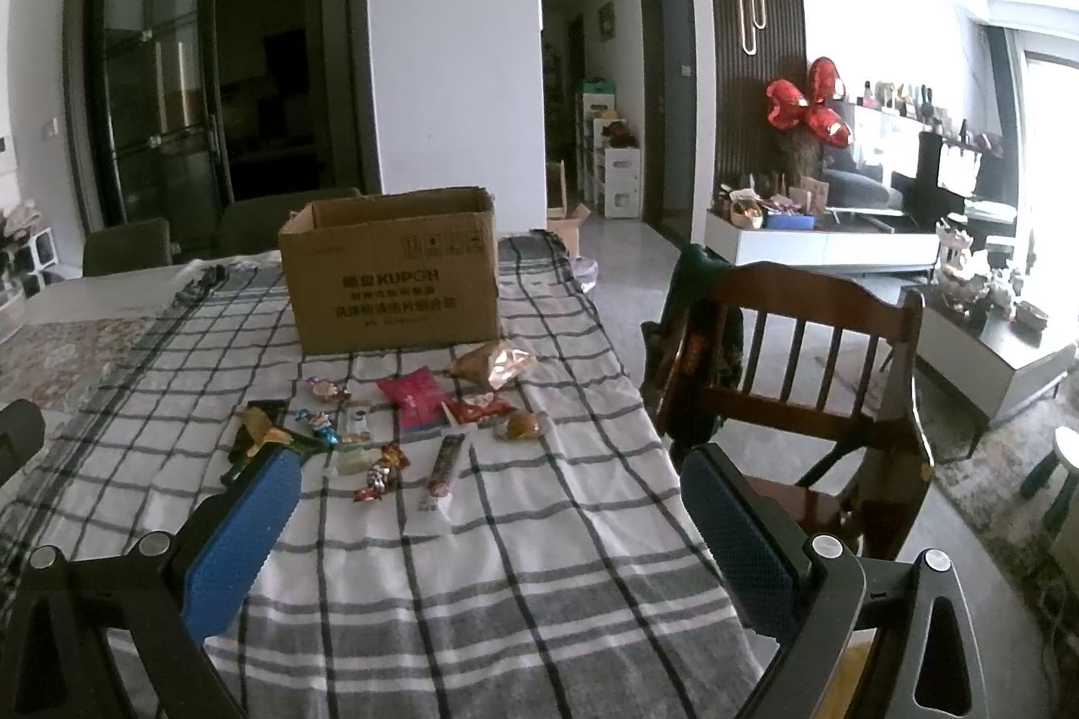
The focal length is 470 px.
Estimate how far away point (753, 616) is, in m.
0.063
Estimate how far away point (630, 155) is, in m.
3.497
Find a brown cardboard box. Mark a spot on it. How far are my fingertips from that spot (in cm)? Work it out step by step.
Where the fingertips would meet: pixel (495, 435), depth ≈ 12.9 cm
Brown cardboard box: pixel (380, 272), depth ≈ 47.4 cm
Ahead = object depth − fingertip depth = 47.4 − 12.9 = 34.5 cm
Right of the fingertips ≈ -11.6 cm
Down from the fingertips ≈ -7.2 cm
Total distance = √(ahead² + right² + down²) = √(34.5² + (-11.6)² + (-7.2)²) = 37.1 cm
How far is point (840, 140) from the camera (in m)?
1.879
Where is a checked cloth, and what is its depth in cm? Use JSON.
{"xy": [569, 626], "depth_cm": 21.7}
